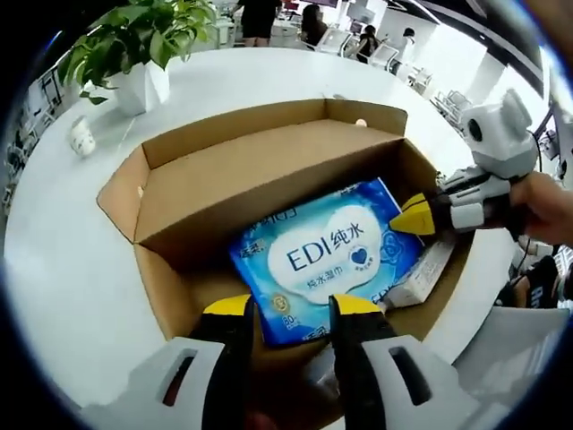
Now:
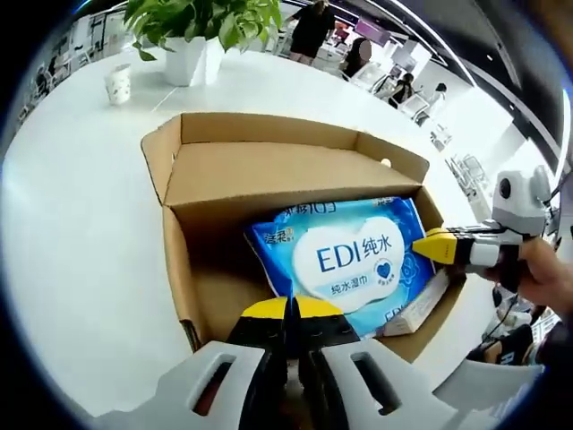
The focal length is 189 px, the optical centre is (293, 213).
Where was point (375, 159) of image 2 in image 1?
[349, 122]
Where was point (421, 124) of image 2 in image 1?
[395, 71]
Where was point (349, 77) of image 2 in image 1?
[314, 46]
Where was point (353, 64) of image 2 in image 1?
[313, 32]
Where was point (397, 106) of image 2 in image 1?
[367, 59]
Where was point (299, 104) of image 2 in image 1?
[261, 89]
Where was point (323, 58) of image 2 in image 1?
[279, 35]
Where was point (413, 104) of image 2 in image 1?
[382, 54]
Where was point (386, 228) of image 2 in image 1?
moved
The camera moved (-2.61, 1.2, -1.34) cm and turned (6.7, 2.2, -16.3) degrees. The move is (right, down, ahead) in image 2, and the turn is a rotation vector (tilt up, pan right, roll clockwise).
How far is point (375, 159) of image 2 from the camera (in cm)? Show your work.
In image 1: (349, 122)
Lens distortion: too large to triangulate
Estimated depth ≈ 28.5 cm
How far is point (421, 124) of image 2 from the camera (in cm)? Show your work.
In image 1: (395, 71)
Lens distortion: too large to triangulate
Estimated depth ≈ 283.2 cm
